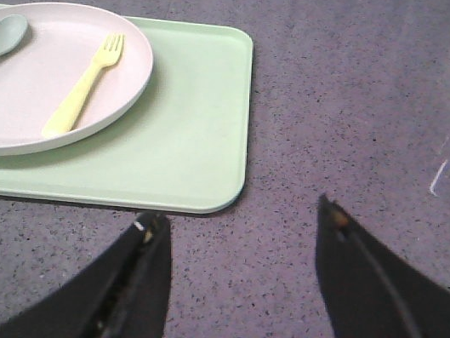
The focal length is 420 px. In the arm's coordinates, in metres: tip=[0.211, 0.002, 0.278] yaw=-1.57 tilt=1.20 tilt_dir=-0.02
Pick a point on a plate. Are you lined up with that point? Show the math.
Plate: at (13, 93)
Spot straight below the gripper: below the image
Error right in the image ~ -0.211 m
Error up in the image ~ 0.259 m
Image right, in the arm's axes = (cos(yaw), sin(yaw)) = (cos(-1.57), sin(-1.57)) = (0.001, -1.000)
Image up, in the arm's axes = (-sin(yaw), cos(yaw)) = (1.000, 0.001)
Move = error right * image right + error up * image up = -0.211 * (0.001, -1.000) + 0.259 * (1.000, 0.001) = (0.259, 0.211) m
New position = tip + move = (0.211, 0.002) + (0.259, 0.211) = (0.470, 0.213) m
Length of the move = sqrt(0.259**2 + 0.211**2) = 0.334 m
Lined up (within 0.02 m)? 0.334 >= 0.02, so no
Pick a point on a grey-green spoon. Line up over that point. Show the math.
Grey-green spoon: at (8, 33)
Spot straight below the gripper: below the image
Error right in the image ~ -0.244 m
Error up in the image ~ 0.343 m
Image right, in the arm's axes = (cos(yaw), sin(yaw)) = (cos(-1.57), sin(-1.57)) = (0.001, -1.000)
Image up, in the arm's axes = (-sin(yaw), cos(yaw)) = (1.000, 0.001)
Move = error right * image right + error up * image up = -0.244 * (0.001, -1.000) + 0.343 * (1.000, 0.001) = (0.343, 0.244) m
New position = tip + move = (0.211, 0.002) + (0.343, 0.244) = (0.554, 0.246) m
Length of the move = sqrt(0.343**2 + 0.244**2) = 0.421 m
Already lined up (within 0.02 m)? 0.421 >= 0.02, so no
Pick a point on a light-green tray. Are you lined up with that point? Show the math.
Light-green tray: at (173, 154)
Spot straight below the gripper: below the image
Error right in the image ~ -0.050 m
Error up in the image ~ 0.189 m
Image right, in the arm's axes = (cos(yaw), sin(yaw)) = (cos(-1.57), sin(-1.57)) = (0.001, -1.000)
Image up, in the arm's axes = (-sin(yaw), cos(yaw)) = (1.000, 0.001)
Move = error right * image right + error up * image up = -0.050 * (0.001, -1.000) + 0.189 * (1.000, 0.001) = (0.189, 0.050) m
New position = tip + move = (0.211, 0.002) + (0.189, 0.050) = (0.400, 0.052) m
Length of the move = sqrt(0.189**2 + 0.050**2) = 0.196 m
Lined up (within 0.02 m)? 0.196 >= 0.02, so no
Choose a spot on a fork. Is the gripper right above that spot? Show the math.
Fork: at (105, 57)
Spot straight below the gripper: below the image
Error right in the image ~ -0.137 m
Error up in the image ~ 0.324 m
Image right, in the arm's axes = (cos(yaw), sin(yaw)) = (cos(-1.57), sin(-1.57)) = (0.001, -1.000)
Image up, in the arm's axes = (-sin(yaw), cos(yaw)) = (1.000, 0.001)
Move = error right * image right + error up * image up = -0.137 * (0.001, -1.000) + 0.324 * (1.000, 0.001) = (0.324, 0.137) m
New position = tip + move = (0.211, 0.002) + (0.324, 0.137) = (0.535, 0.139) m
Length of the move = sqrt(0.324**2 + 0.137**2) = 0.352 m
Lined up (within 0.02 m)? 0.352 >= 0.02, so no
